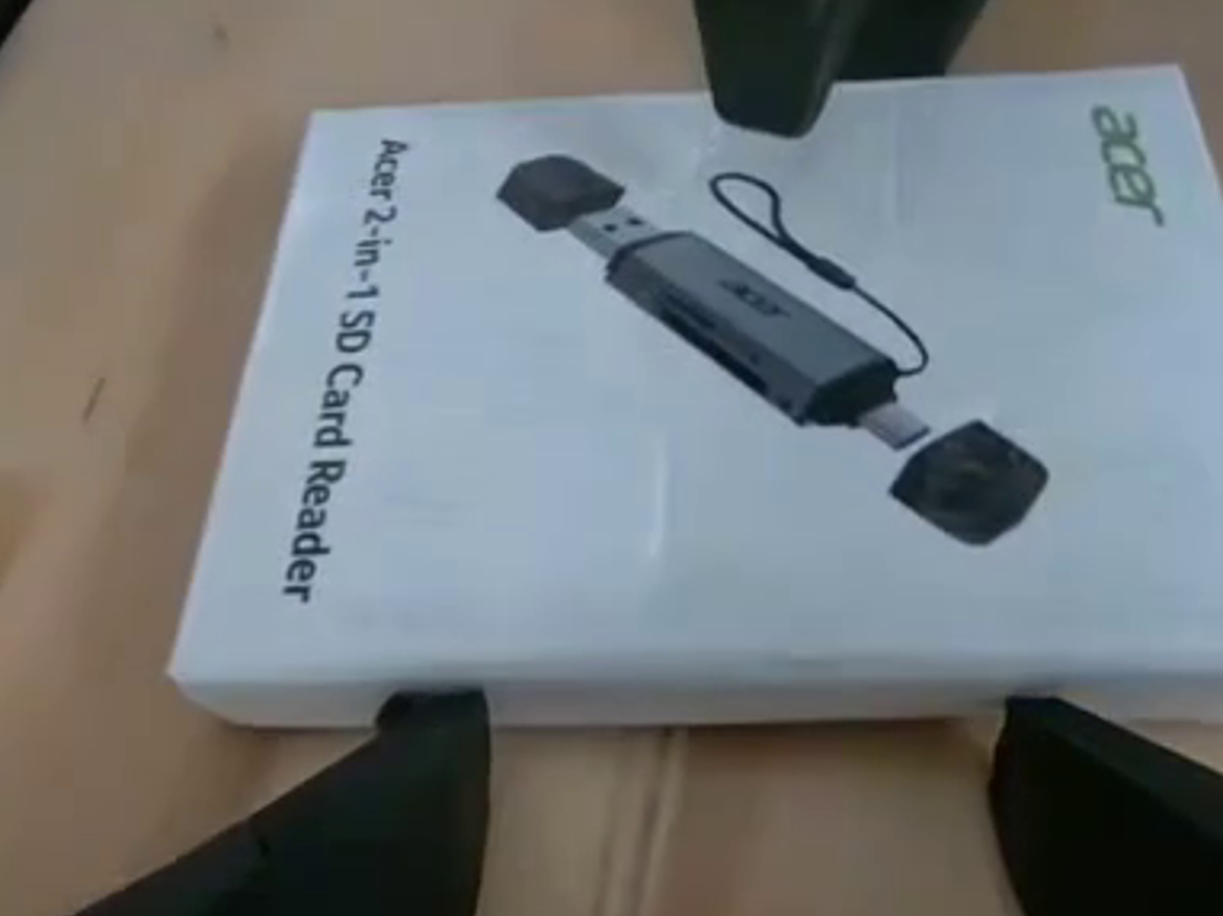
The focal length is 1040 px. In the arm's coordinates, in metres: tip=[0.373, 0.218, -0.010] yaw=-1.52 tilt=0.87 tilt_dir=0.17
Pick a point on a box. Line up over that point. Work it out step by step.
Box: at (734, 680)
Where the gripper would land: (756, 722)
Error right in the picture ≈ -0.002 m
Error up in the picture ≈ 0.000 m
Picture right, in the arm's axes = (cos(yaw), sin(yaw)) = (cos(-1.52), sin(-1.52)) = (0.051, -0.999)
Picture up, in the arm's axes = (-sin(yaw), cos(yaw)) = (0.999, 0.051)
Move = error right × picture right + error up × picture up = -0.002 × (0.051, -0.999) + 0.000 × (0.999, 0.051) = (0.000, 0.002) m
New position = tip + move = (0.373, 0.218) + (0.000, 0.002) = (0.373, 0.220) m
Distance to move = √(0.000² + 0.002²) = 0.002 m
Lined up before moving (within 0.02 m)? 0.002 < 0.02, so yes
